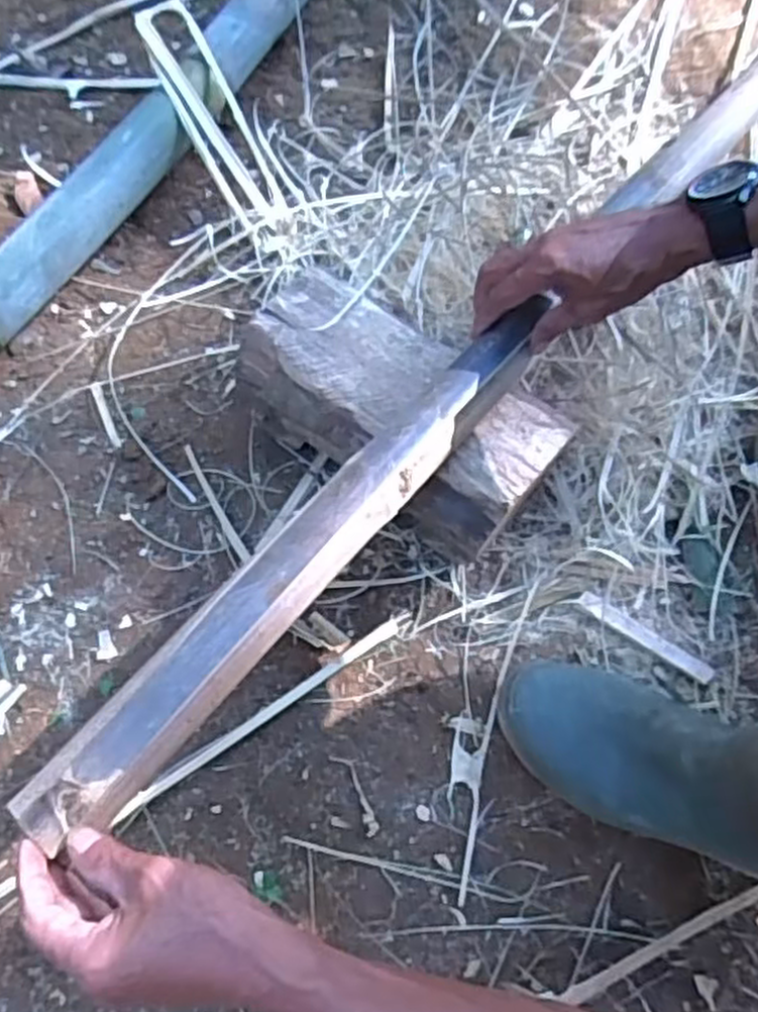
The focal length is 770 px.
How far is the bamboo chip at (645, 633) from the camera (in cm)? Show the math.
Edges: (580, 597), (712, 679)
Actual size: about 13.1 cm
Apparent size = sqrt((712 - 580)^2 + (679 - 597)^2) = 155 px
Distance = focal length * actual size / apparent size = 770 * 13.1 / 155 = 65.1 cm
